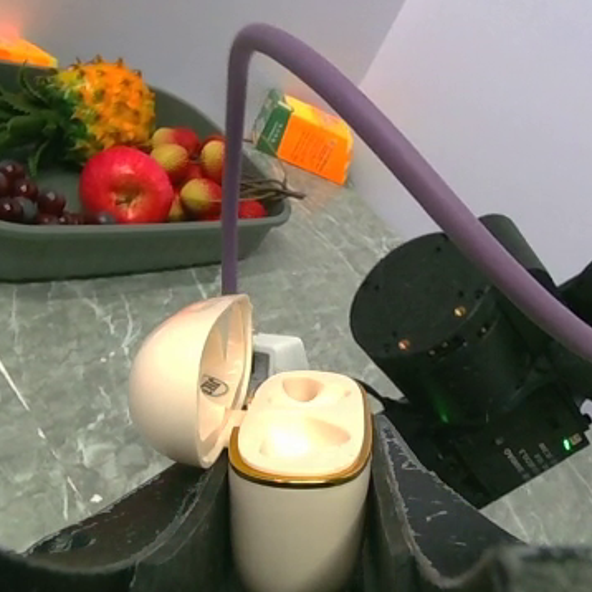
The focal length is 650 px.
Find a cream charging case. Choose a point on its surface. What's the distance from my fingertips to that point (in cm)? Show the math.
Where the fingertips would meet: pixel (312, 425), depth ≈ 14.9 cm
Cream charging case: pixel (298, 447), depth ≈ 10.5 cm
Forward = object depth - fingertip depth = 10.5 - 14.9 = -4.4 cm
Right of the fingertips ≈ -0.1 cm
Down from the fingertips ≈ -0.2 cm
Total distance = √(forward² + right² + down²) = √((-4.4)² + (-0.1)² + (-0.2)²) = 4.4 cm
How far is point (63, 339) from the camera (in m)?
0.466
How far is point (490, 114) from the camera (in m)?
0.851
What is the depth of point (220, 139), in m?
0.661
